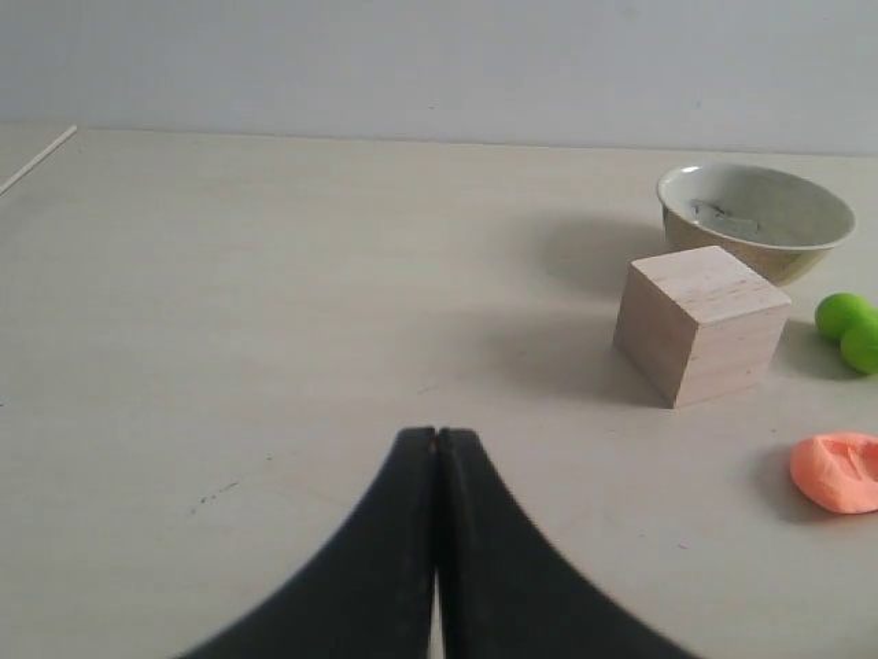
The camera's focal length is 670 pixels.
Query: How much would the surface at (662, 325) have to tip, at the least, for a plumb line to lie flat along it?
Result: Approximately 1°
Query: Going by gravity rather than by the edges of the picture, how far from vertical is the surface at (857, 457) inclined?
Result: Approximately 84°
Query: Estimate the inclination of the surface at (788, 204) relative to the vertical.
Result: Approximately 21°
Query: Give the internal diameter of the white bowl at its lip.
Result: Approximately 12.1cm
